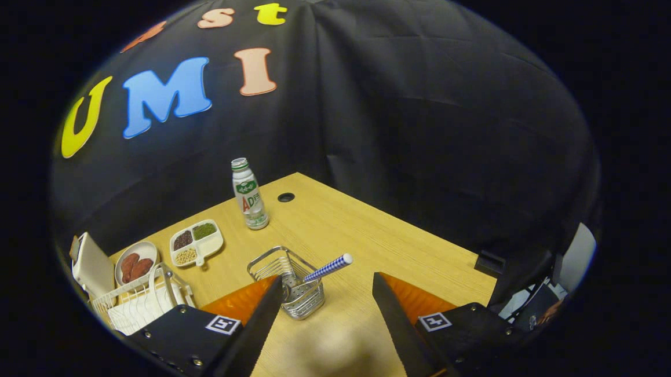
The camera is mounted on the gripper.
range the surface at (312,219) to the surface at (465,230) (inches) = 24.2
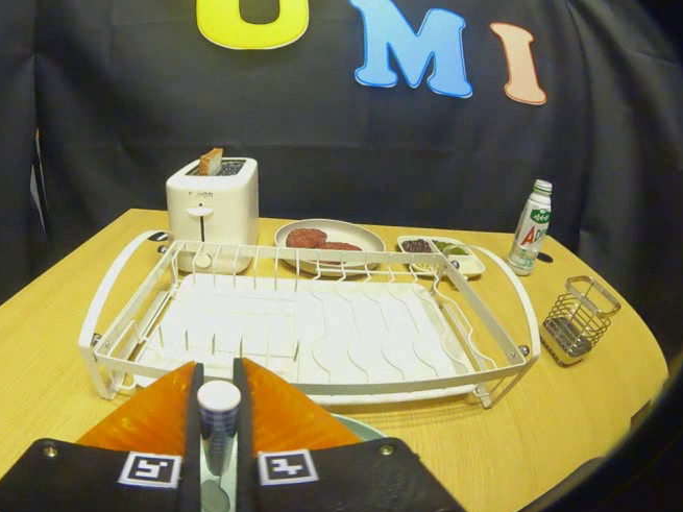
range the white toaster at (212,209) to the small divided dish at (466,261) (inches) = 18.4
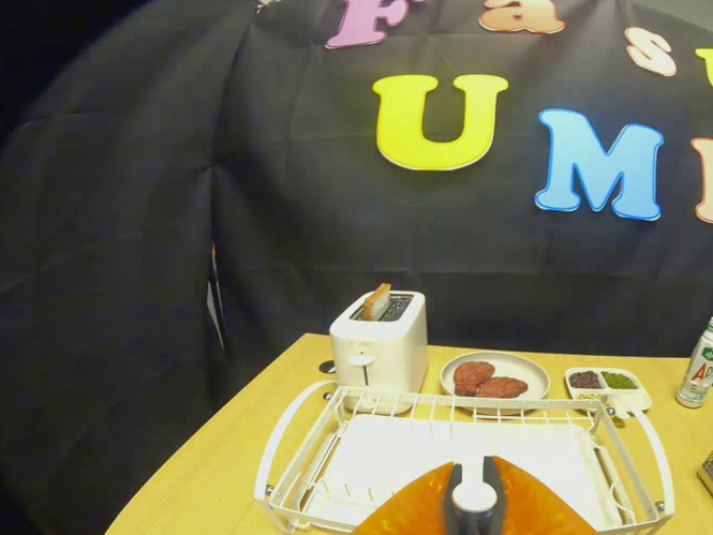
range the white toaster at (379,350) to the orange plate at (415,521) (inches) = 15.7
